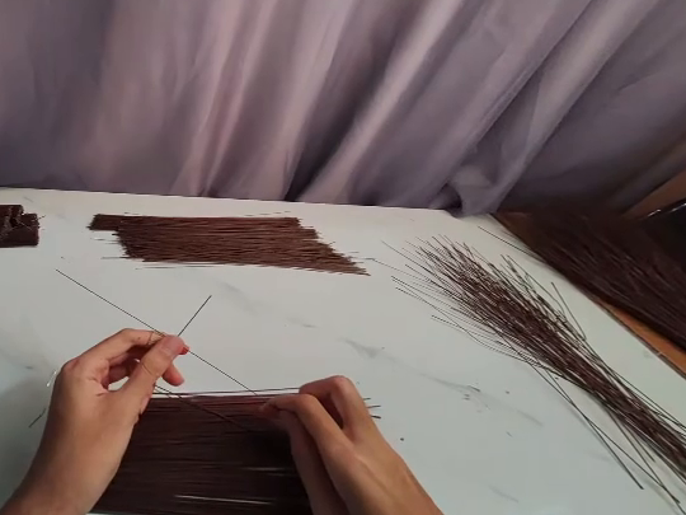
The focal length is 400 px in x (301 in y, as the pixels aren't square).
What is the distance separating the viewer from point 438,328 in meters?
0.529

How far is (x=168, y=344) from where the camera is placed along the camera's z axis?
11.53 inches

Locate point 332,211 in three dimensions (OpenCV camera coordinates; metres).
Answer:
(-0.009, -0.090, 0.672)

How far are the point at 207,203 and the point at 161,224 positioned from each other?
0.313 feet

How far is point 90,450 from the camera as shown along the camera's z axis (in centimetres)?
23.4

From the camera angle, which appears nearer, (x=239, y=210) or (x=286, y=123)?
(x=286, y=123)

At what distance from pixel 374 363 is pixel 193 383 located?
0.177 m

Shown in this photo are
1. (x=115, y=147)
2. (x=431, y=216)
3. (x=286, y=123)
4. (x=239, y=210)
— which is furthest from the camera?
(x=431, y=216)

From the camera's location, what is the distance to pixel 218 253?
521 mm

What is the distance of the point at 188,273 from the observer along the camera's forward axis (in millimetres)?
478

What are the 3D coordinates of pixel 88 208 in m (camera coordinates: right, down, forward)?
(-0.354, -0.077, 0.514)

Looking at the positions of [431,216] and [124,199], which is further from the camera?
[431,216]

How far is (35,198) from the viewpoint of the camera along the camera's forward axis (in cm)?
49.8

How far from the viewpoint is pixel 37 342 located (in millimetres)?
344

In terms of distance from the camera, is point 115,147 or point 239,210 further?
point 239,210

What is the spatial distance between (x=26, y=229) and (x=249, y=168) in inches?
13.55

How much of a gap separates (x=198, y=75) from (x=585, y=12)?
385 mm

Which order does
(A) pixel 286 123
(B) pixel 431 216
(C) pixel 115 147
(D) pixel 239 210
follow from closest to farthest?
(C) pixel 115 147
(A) pixel 286 123
(D) pixel 239 210
(B) pixel 431 216

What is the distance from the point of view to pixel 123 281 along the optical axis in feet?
1.411

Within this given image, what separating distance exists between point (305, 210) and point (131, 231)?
0.905ft

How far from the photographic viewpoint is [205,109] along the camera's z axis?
18.13 inches

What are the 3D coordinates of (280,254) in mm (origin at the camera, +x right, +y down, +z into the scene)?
(-73, 0, 557)

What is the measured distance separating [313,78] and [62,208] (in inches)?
16.84
